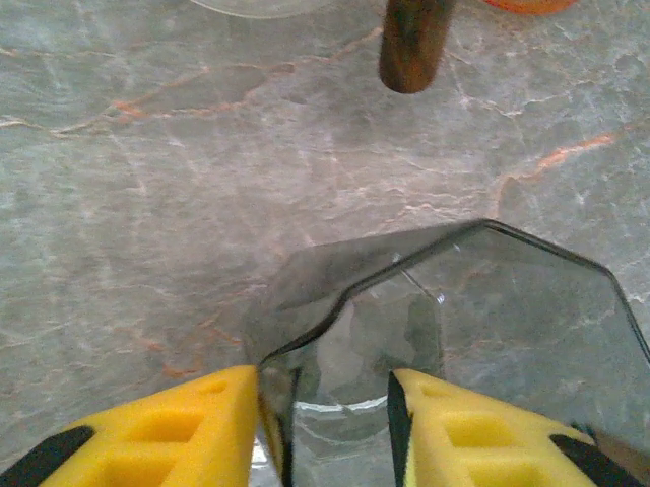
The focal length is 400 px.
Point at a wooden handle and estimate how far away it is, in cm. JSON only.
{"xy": [416, 24], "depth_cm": 12.3}
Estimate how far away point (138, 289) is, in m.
0.15
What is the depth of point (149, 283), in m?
0.15
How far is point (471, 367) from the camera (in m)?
0.18
